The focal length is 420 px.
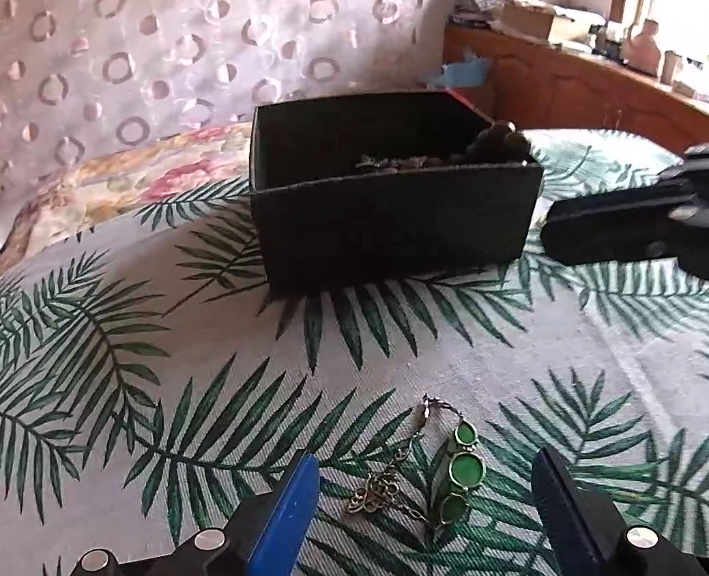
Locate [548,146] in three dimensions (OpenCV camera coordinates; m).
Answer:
(0.168, -0.133, 0.335)

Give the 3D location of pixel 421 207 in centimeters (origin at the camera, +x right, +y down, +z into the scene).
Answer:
(2.7, -3.5, 17.4)

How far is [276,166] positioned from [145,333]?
5.25 inches

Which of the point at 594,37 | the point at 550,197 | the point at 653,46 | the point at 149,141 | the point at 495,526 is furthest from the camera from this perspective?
the point at 149,141

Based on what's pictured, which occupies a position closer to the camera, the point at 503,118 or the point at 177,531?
the point at 177,531

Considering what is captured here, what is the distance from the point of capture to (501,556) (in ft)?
0.334

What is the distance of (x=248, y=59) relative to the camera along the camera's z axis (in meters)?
1.705

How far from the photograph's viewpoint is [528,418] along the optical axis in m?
0.138

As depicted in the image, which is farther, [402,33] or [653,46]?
[402,33]

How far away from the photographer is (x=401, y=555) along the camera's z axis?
10.6 centimetres

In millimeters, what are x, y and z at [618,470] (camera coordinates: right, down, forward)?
(92, 63, 117)

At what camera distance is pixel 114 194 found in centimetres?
97.2

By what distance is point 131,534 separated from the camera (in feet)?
0.372

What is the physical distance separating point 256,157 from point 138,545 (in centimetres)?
17.3

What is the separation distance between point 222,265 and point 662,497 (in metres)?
0.229

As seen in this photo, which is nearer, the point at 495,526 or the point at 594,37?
the point at 495,526

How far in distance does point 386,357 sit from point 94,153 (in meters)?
2.052

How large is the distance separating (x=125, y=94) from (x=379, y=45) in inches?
47.65

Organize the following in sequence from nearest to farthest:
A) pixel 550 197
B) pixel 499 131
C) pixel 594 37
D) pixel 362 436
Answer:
pixel 362 436
pixel 499 131
pixel 550 197
pixel 594 37

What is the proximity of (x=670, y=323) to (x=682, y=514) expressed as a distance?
10.5cm

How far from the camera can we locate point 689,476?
10.9 cm

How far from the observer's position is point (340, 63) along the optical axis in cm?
186.0

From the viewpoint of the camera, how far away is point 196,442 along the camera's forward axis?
0.461 ft
